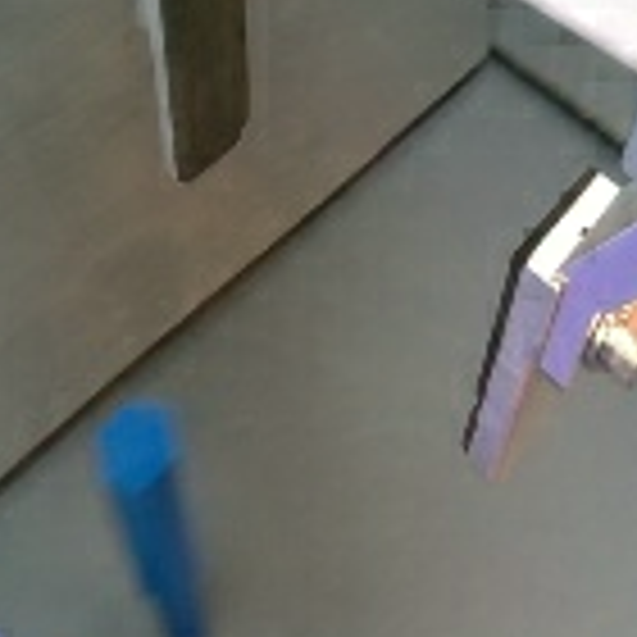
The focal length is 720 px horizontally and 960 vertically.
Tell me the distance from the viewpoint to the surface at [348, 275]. 36 centimeters
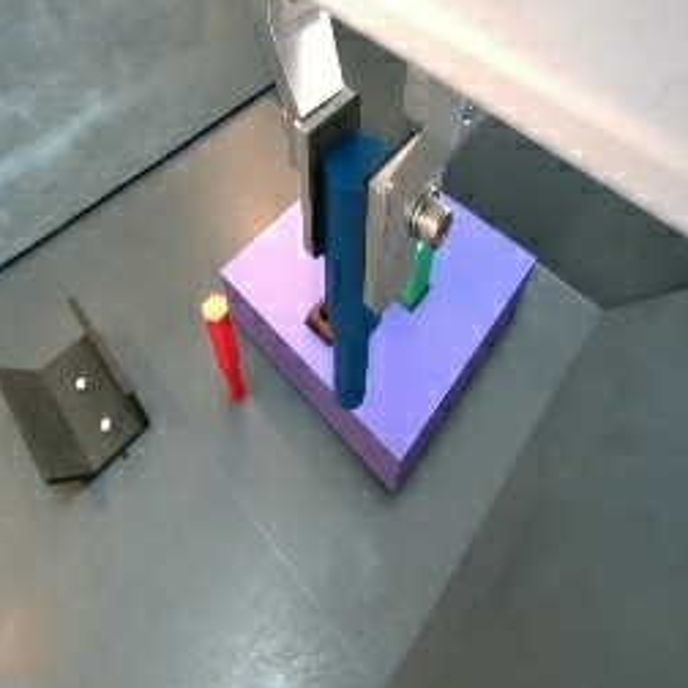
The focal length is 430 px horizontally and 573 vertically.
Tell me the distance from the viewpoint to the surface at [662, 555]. 26 centimeters
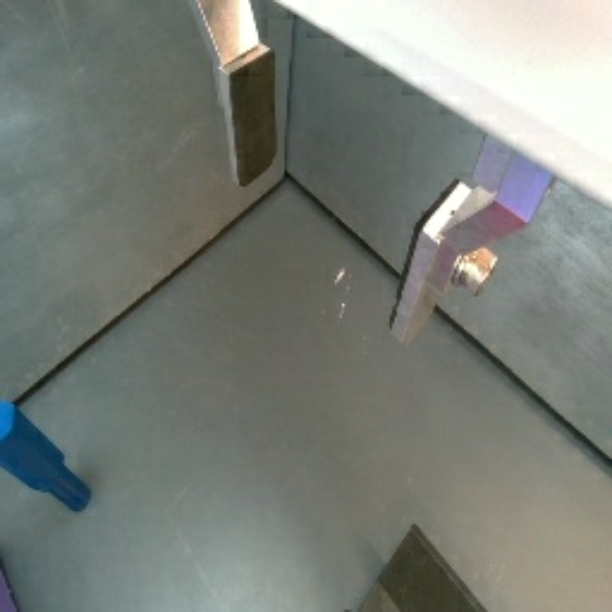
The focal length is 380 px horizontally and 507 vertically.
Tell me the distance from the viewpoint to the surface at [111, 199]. 34 centimeters
